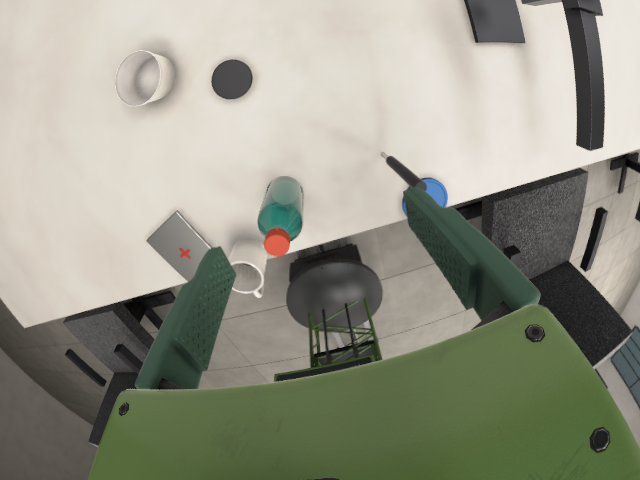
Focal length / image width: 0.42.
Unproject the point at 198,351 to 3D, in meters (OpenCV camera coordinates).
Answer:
(-0.050, 0.046, 0.096)

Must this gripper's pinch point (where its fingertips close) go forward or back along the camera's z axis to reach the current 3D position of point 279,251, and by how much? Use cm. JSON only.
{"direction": "forward", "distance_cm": 18.4}

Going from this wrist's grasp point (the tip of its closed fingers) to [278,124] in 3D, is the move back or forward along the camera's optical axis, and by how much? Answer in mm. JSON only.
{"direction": "forward", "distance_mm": 268}

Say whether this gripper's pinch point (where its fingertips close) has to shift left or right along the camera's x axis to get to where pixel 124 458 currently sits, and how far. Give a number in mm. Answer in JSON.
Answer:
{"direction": "left", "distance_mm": 40}

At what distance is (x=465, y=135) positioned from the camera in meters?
0.43

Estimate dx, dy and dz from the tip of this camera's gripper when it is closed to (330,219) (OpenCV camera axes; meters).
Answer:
(0.024, -0.037, 0.368)

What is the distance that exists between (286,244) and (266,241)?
2.5 centimetres

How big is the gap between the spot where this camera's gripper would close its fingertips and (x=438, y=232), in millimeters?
69

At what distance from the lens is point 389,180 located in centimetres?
47.8

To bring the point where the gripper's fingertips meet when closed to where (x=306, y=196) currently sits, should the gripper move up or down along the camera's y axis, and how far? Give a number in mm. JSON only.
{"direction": "up", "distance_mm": 77}

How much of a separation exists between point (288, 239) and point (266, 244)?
28mm

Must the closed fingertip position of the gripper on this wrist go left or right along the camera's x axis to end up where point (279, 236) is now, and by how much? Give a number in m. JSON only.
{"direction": "left", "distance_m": 0.045}

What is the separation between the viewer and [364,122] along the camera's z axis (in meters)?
0.42

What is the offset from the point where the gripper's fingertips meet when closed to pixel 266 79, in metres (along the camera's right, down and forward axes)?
(-0.083, -0.256, 0.226)

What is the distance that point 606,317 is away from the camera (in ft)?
2.17

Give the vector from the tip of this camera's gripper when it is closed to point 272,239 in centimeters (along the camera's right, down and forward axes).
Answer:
(-5.4, 0.2, 17.5)

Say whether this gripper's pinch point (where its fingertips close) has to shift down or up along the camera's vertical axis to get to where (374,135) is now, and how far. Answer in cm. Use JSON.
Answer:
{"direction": "up", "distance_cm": 17.8}

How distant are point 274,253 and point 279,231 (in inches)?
1.14

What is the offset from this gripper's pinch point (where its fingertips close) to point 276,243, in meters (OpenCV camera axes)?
(-0.050, 0.007, 0.178)

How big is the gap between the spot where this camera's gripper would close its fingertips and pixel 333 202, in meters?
0.36
